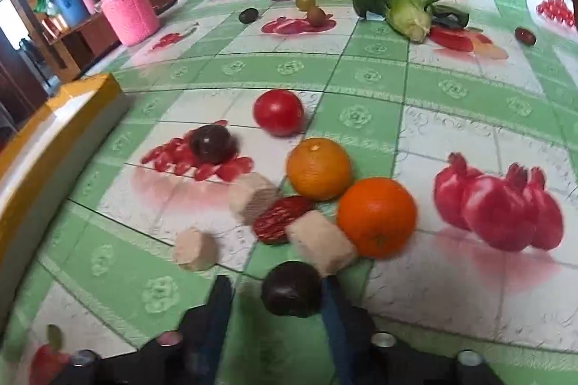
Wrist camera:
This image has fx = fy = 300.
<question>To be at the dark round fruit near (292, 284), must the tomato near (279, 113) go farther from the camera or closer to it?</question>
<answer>Closer.</answer>
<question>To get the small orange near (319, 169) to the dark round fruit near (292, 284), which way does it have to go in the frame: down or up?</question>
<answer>Down.</answer>
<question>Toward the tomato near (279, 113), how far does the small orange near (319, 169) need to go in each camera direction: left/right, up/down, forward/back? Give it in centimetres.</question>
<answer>1.7 cm left; 3.8 cm up; 3.4 cm forward.</answer>
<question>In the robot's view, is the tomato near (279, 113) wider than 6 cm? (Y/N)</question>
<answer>N.</answer>
